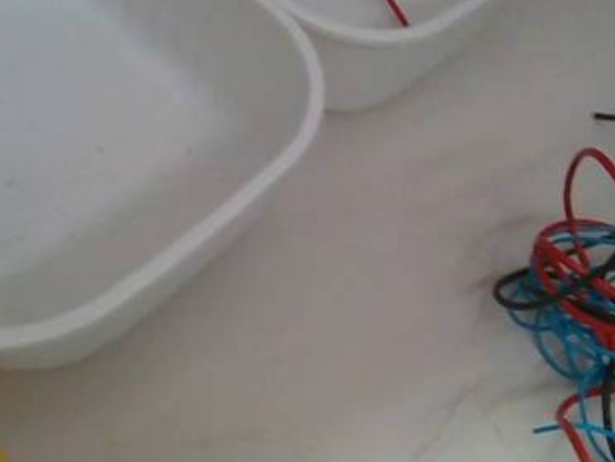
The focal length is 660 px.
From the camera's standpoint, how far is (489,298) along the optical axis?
0.27m

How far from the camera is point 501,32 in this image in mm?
349

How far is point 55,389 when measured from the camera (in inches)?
8.91

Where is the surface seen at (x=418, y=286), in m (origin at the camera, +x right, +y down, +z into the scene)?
(0.046, 0.023, 0.270)

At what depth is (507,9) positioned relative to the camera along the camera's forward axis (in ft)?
1.18

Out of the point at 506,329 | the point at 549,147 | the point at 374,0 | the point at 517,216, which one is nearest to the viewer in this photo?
the point at 506,329

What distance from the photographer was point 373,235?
277mm

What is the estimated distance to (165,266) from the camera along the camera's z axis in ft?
0.61

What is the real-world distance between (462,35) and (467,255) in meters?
0.10

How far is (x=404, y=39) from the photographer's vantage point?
0.25m

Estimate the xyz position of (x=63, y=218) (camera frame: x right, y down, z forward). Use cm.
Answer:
(-9.3, -0.5, 25.4)

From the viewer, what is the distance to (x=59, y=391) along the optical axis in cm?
22.6

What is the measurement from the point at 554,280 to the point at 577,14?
19.8 cm

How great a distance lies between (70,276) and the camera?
24.4cm

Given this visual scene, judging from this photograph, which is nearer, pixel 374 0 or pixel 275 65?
pixel 275 65

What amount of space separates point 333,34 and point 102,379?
0.15m

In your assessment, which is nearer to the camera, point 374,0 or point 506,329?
point 506,329

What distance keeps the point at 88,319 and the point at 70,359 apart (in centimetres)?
5.3

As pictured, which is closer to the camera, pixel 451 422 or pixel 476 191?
pixel 451 422

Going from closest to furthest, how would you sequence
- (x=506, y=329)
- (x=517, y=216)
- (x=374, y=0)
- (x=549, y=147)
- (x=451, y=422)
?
1. (x=451, y=422)
2. (x=506, y=329)
3. (x=517, y=216)
4. (x=549, y=147)
5. (x=374, y=0)

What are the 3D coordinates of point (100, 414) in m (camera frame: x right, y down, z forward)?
(-0.071, 0.063, 0.225)

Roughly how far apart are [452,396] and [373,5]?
20.2cm

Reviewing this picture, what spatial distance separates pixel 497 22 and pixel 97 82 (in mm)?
211
